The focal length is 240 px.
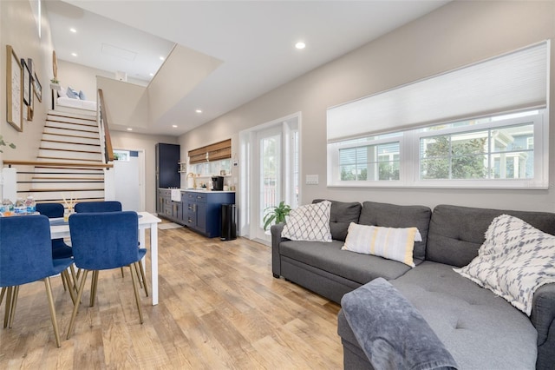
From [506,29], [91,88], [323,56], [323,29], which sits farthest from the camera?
[91,88]

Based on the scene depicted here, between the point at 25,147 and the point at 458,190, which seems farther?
the point at 25,147

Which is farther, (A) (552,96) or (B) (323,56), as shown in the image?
(B) (323,56)

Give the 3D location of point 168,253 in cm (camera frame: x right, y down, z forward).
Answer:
(-169, 106, 371)

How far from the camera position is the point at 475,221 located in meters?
1.79

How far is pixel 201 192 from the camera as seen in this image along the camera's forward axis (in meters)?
4.77

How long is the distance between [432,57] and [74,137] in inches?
255

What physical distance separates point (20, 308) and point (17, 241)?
1.10m

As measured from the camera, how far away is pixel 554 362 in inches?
40.1

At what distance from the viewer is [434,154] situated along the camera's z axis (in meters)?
2.26

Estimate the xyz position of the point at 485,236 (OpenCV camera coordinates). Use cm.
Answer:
(147, 36, 169)

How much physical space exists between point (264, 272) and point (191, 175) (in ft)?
15.0

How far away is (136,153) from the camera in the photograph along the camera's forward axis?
7.17 meters

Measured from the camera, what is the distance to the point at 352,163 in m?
2.92

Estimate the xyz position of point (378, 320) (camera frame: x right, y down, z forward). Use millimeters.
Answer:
(423, 565, 1001)

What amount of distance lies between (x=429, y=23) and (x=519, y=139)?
1.26 meters

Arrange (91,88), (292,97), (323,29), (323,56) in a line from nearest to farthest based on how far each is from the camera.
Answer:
1. (323,29)
2. (323,56)
3. (292,97)
4. (91,88)

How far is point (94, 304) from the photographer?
2.13 m

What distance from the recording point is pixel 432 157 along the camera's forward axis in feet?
7.46

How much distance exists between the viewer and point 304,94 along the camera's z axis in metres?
3.36

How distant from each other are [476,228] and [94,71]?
394 inches

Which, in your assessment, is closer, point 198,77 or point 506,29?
point 506,29

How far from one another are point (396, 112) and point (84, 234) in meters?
2.92
